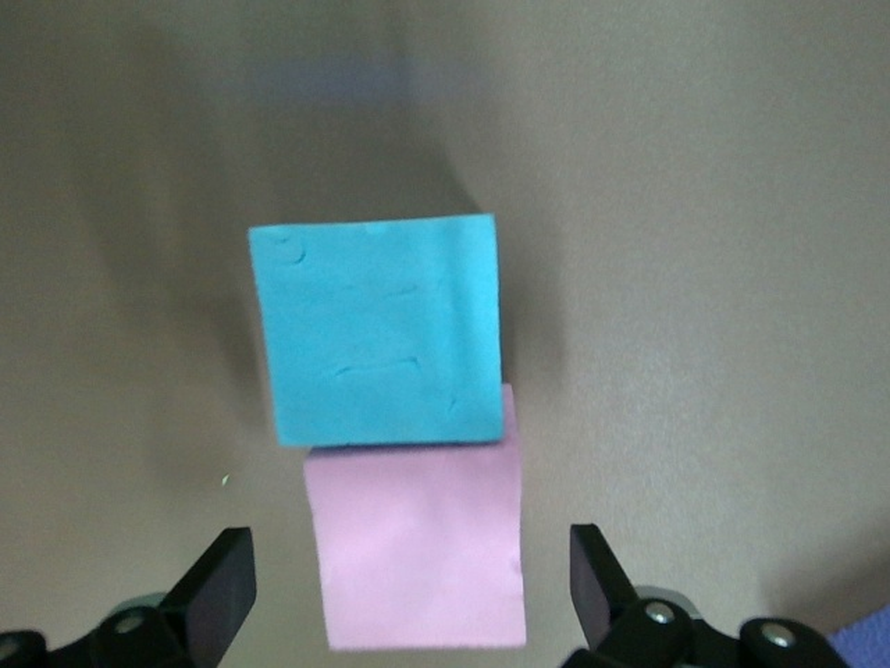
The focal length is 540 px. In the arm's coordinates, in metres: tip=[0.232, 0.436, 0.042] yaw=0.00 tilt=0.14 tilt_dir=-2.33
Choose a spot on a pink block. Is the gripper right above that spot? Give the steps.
Pink block: pixel (416, 550)
Spot straight below the gripper: (413, 532)
Error right in the picture ≈ 0.003 m
Error up in the picture ≈ 0.002 m
Picture right, in the arm's axes = (cos(yaw), sin(yaw)) = (cos(0.00), sin(0.00)) = (1.000, 0.000)
Picture up, in the arm's axes = (-sin(yaw), cos(yaw)) = (0.000, 1.000)
Move = error right × picture right + error up × picture up = 0.003 × (1.000, 0.000) + 0.002 × (0.000, 1.000) = (0.003, 0.002) m
Target = tip + move = (0.232, 0.436) + (0.003, 0.002) = (0.235, 0.438) m
Length of the move = √(0.003² + 0.002²) = 0.004 m
Lined up (within 0.02 m)? 0.004 < 0.02, so yes
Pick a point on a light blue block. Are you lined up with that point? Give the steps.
Light blue block: pixel (378, 326)
Spot straight below the gripper: (413, 532)
Error right in the picture ≈ -0.005 m
Error up in the picture ≈ 0.067 m
Picture right, in the arm's axes = (cos(yaw), sin(yaw)) = (cos(0.00), sin(0.00)) = (1.000, 0.000)
Picture up, in the arm's axes = (-sin(yaw), cos(yaw)) = (0.000, 1.000)
Move = error right × picture right + error up × picture up = -0.005 × (1.000, 0.000) + 0.067 × (0.000, 1.000) = (-0.005, 0.067) m
Target = tip + move = (0.232, 0.436) + (-0.005, 0.067) = (0.227, 0.503) m
Length of the move = √((-0.005)² + 0.067²) = 0.067 m
Lined up (within 0.02 m)? 0.067 ≥ 0.02, so no
